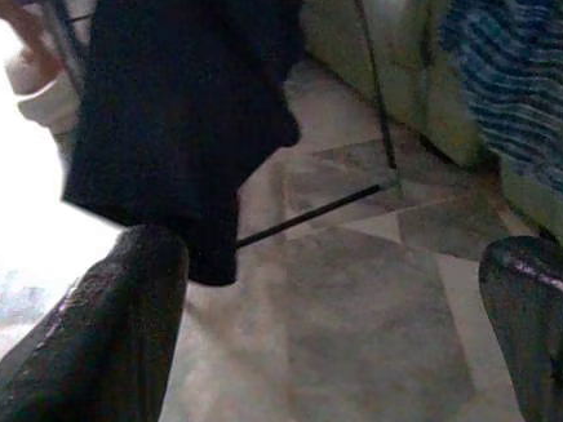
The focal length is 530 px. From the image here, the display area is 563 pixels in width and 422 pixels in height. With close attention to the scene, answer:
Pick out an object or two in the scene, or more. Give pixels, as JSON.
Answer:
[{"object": "rack", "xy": [364, 32]}]

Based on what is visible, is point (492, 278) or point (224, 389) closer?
point (492, 278)

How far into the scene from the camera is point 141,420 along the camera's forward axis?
2.85 inches

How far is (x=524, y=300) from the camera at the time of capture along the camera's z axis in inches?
3.13

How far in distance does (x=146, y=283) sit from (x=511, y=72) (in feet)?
1.763

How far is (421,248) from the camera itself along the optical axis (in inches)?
38.74

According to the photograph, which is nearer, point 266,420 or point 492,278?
point 492,278

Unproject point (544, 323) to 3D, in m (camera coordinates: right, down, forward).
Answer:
(0.038, 0.016, 0.074)

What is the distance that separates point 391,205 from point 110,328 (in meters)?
1.051

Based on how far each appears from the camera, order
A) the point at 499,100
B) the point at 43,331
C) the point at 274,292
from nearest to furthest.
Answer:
the point at 43,331 < the point at 499,100 < the point at 274,292

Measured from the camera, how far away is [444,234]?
3.289 feet

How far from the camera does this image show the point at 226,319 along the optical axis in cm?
93.1

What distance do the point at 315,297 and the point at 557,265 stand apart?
2.874 ft

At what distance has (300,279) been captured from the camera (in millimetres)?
975

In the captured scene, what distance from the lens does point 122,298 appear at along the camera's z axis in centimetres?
7.0

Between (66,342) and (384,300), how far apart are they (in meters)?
0.885

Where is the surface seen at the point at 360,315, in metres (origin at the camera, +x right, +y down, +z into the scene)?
(0.136, 0.180, 0.894)

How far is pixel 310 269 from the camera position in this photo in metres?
0.991
